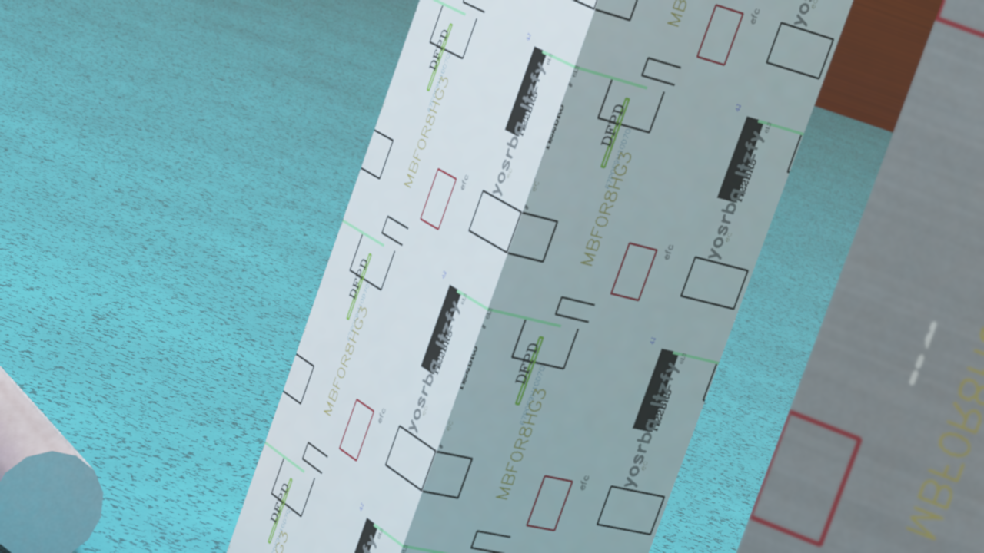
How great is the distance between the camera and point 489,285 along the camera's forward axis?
72.7cm

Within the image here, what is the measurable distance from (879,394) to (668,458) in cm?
30.7

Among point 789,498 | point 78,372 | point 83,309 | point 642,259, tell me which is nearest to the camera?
point 789,498

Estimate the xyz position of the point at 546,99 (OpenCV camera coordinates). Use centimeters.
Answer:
(1.2, -3.9, 72.4)

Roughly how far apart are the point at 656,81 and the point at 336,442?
114 millimetres

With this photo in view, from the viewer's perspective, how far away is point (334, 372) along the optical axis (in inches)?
30.29

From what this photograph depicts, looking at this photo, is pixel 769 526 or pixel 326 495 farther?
pixel 326 495

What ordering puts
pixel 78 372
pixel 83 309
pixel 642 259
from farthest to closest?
pixel 83 309, pixel 78 372, pixel 642 259

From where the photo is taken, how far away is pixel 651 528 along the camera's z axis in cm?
77.1

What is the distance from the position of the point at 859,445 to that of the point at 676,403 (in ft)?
0.986

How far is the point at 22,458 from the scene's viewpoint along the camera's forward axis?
2.444ft

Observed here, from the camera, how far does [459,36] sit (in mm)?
755

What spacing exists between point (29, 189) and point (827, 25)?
537 mm

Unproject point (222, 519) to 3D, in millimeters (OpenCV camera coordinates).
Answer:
(-70, 63, 849)

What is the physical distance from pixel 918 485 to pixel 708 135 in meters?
0.289

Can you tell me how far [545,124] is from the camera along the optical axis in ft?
2.370

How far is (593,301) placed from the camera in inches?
29.18

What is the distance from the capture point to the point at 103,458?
86.9cm

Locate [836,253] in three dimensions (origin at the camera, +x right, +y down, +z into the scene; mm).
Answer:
(207, -14, 1977)

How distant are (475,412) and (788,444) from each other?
0.891 ft

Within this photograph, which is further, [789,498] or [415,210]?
[415,210]

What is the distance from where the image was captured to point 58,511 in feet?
2.467
